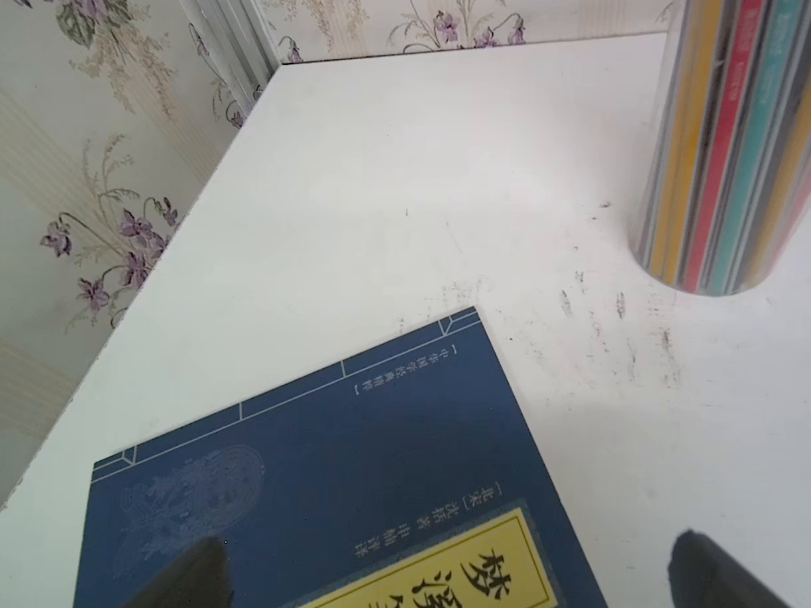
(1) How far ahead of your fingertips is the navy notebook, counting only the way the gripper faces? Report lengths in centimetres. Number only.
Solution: 6.3
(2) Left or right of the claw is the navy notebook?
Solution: left
